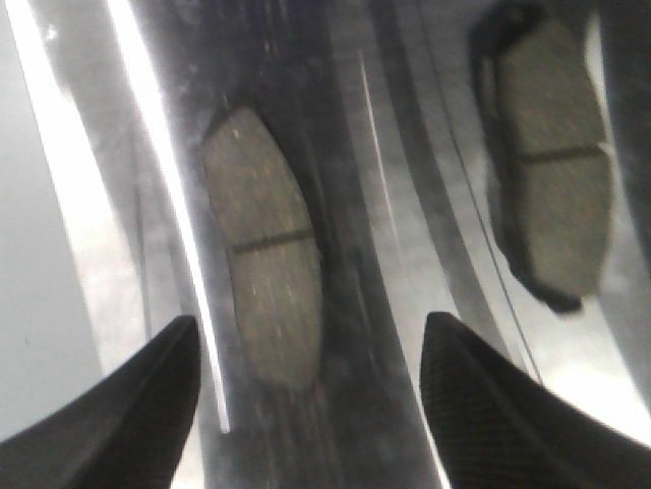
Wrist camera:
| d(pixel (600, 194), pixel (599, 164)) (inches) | 0.4 |
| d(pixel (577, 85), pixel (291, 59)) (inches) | 4.3 |
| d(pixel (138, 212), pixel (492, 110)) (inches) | 5.5 |
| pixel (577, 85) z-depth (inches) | 7.5 |
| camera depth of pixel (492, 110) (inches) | 7.5 |
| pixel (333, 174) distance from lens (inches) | 7.6 |
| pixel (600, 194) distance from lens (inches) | 7.5 |
